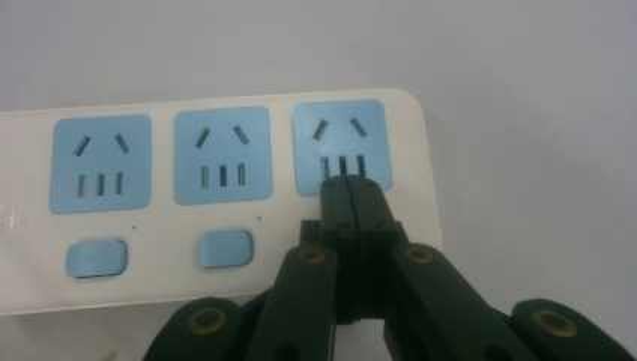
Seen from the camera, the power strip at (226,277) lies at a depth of 10.8 cm.
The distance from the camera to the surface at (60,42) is 15.4 cm.
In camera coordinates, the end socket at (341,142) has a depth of 11.8 cm.
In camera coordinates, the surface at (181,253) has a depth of 10.9 cm.
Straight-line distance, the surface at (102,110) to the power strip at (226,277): 7.5 cm.
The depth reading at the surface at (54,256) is 10.7 cm.
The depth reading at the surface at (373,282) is 7.9 cm.
